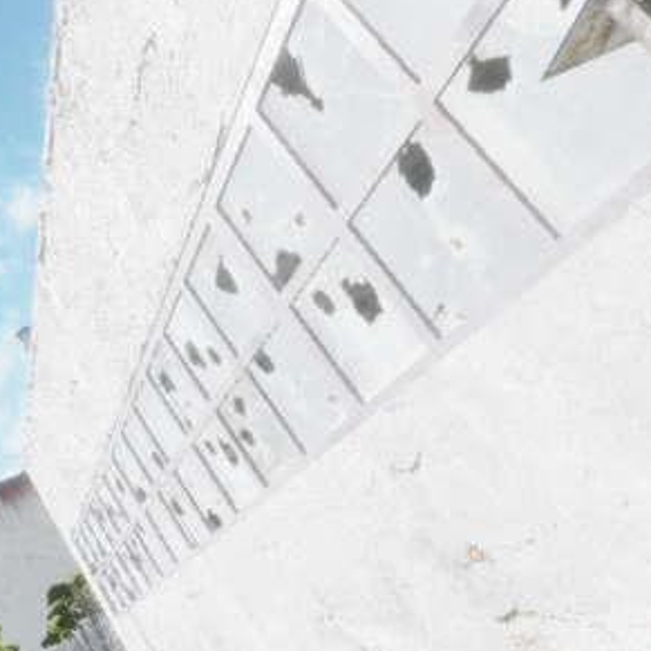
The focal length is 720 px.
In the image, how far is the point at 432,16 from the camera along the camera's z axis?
1074 cm

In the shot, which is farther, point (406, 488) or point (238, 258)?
point (238, 258)

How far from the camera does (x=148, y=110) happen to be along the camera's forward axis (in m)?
6.54

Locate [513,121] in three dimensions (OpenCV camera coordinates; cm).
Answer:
(489, -548, 1930)

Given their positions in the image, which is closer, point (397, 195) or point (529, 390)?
point (529, 390)

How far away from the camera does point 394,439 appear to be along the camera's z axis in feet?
19.5

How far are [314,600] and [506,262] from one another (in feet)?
51.6

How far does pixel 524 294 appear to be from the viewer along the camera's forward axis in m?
4.30

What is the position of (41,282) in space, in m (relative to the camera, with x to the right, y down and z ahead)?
(-4.84, -0.74, 11.63)

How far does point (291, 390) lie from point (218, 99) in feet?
66.4

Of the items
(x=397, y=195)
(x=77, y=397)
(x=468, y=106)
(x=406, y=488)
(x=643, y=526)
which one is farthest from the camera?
(x=397, y=195)

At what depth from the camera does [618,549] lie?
4.68 m

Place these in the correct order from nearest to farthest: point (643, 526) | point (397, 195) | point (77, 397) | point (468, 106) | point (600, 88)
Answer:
point (643, 526), point (77, 397), point (468, 106), point (397, 195), point (600, 88)

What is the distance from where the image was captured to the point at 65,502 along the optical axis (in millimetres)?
18080

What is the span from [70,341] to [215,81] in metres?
7.43

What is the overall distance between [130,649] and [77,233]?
47.2ft

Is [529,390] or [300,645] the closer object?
[529,390]

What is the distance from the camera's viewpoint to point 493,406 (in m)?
4.92

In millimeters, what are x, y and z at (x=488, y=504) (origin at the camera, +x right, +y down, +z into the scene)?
(1135, 1262, 5416)

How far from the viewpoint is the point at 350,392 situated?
618cm

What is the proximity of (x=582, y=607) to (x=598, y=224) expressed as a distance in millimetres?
2775

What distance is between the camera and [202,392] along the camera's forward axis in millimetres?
8581

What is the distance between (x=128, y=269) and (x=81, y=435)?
6490mm
